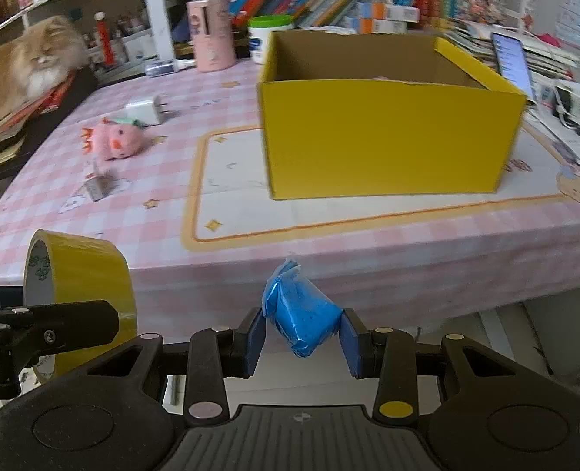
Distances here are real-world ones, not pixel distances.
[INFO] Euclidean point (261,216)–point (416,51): 33.7 centimeters
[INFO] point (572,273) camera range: 36.0 centimeters
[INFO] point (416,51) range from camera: 39.3 centimeters
